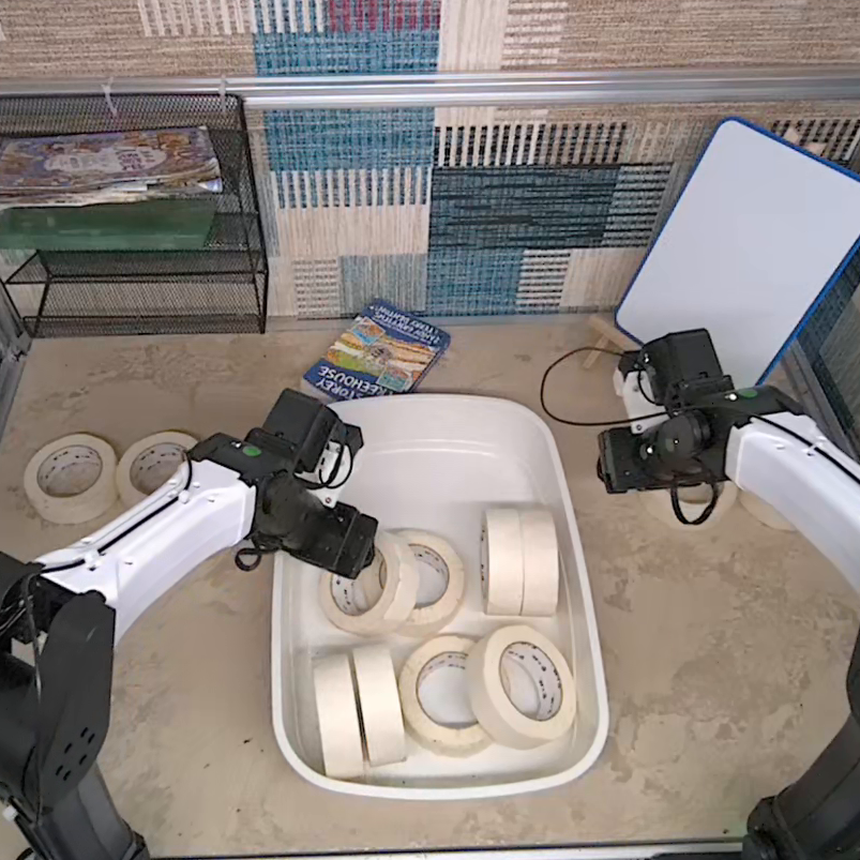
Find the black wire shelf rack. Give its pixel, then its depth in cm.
(175, 246), 95.5 cm
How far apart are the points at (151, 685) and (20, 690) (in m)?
0.431
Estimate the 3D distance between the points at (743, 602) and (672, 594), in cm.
8.1
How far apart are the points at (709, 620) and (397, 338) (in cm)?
54.9
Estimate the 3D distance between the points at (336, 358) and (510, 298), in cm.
30.2
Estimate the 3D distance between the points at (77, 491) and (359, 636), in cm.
42.1
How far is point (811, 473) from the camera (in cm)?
57.9
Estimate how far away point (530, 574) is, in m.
0.851
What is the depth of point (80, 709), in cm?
46.8
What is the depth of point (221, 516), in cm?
60.3
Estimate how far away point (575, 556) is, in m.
0.885
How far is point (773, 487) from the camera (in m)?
0.609
